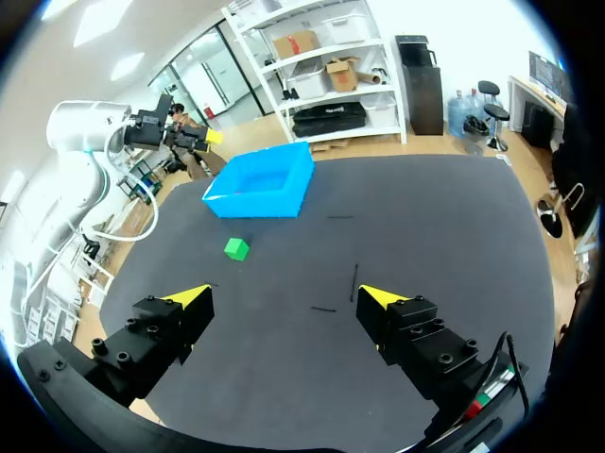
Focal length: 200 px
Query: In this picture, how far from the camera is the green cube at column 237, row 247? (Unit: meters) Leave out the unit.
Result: 0.351
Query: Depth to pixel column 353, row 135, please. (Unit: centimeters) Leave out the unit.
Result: 166.9
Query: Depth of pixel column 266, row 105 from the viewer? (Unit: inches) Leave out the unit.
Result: 130.3
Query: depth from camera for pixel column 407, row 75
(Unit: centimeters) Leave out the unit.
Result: 112.7
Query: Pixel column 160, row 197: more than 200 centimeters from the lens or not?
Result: yes
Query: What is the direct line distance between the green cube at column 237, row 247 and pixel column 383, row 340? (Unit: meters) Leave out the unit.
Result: 0.312
